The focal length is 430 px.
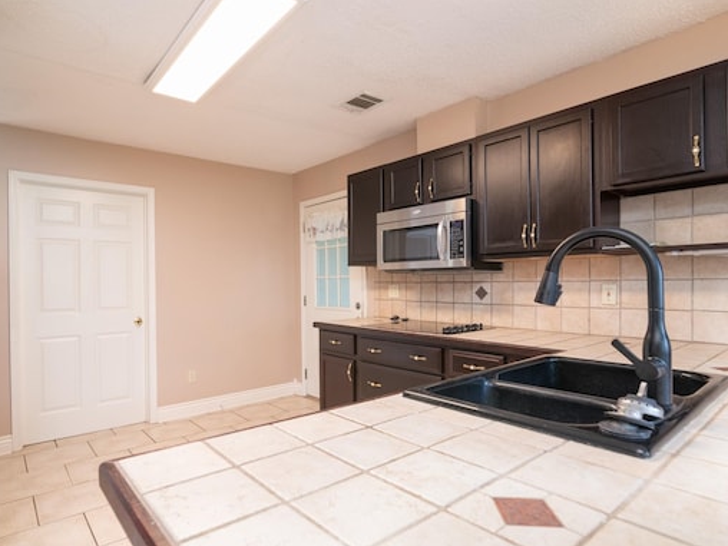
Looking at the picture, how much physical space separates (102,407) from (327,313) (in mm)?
2172

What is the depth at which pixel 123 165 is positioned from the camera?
142 inches

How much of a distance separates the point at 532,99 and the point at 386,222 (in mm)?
1219

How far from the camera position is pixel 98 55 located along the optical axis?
7.24ft

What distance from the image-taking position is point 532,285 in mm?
2833

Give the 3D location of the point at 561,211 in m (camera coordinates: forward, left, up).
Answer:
(2.39, -1.04, 0.33)

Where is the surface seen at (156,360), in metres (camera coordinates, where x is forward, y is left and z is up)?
(3.75, 1.85, -0.78)

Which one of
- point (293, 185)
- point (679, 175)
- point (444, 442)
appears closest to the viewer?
point (444, 442)

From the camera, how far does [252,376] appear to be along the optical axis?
439 centimetres

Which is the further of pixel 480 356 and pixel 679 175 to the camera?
pixel 480 356

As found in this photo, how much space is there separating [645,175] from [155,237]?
357cm

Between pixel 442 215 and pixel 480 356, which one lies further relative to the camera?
pixel 442 215

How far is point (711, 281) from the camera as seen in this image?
7.17 feet

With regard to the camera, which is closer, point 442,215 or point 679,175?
point 679,175

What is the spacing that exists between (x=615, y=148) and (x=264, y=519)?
229 centimetres

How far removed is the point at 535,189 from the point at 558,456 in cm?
197

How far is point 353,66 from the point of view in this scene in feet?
8.08

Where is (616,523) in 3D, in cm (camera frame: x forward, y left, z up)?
(58, -33, -33)

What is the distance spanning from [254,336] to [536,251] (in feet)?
9.72

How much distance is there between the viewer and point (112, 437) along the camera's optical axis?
334 centimetres

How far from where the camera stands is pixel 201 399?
4.00 m

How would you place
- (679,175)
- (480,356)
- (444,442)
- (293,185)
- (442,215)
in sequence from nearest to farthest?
1. (444,442)
2. (679,175)
3. (480,356)
4. (442,215)
5. (293,185)

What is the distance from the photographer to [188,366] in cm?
394
